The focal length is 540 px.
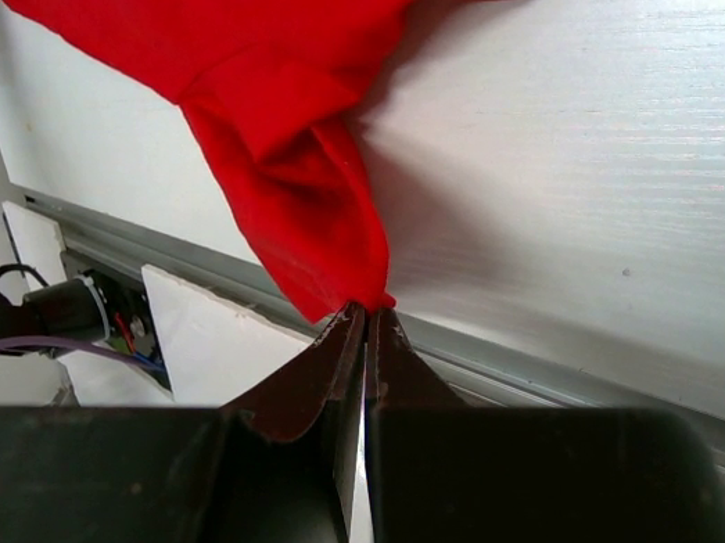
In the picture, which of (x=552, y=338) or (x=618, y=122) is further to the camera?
(x=552, y=338)

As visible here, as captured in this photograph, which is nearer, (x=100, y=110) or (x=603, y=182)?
(x=603, y=182)

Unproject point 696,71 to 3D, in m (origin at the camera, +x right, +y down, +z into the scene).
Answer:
(0.086, -0.052, 0.133)

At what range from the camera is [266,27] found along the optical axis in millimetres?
235

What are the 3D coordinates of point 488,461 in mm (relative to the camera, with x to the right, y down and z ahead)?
(8, 11, 32)

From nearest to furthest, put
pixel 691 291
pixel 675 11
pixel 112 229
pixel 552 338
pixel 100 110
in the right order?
pixel 675 11 < pixel 691 291 < pixel 552 338 < pixel 100 110 < pixel 112 229

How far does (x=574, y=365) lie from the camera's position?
19.1 cm

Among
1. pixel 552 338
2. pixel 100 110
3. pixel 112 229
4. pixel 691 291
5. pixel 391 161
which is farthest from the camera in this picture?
pixel 112 229

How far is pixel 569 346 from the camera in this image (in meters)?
0.190

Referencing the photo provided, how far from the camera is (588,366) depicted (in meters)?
0.187

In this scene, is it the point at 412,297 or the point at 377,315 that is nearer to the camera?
the point at 377,315

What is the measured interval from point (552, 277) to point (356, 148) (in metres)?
0.094

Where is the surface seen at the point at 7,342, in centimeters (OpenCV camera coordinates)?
(-27.8, 5.6, 43.8)

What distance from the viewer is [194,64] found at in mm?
284

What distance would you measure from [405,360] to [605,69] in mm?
107

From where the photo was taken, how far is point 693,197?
0.472 ft

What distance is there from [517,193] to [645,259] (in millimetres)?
47

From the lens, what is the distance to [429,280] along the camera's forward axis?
0.745ft

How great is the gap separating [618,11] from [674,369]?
0.108m

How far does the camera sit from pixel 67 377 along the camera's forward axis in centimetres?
80.8

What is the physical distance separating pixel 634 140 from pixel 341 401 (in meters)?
0.116

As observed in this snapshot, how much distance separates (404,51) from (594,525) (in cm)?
19.2

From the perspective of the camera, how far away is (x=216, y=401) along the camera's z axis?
16.44 inches
